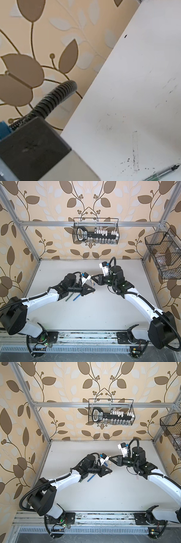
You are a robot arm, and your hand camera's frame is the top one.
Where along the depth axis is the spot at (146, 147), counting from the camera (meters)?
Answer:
0.43
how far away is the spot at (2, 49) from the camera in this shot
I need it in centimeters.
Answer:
66
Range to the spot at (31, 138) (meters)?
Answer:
0.10
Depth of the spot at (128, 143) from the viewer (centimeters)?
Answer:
47
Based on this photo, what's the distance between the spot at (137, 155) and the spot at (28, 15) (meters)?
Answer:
0.49
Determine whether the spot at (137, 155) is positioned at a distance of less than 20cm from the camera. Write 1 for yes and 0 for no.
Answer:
0
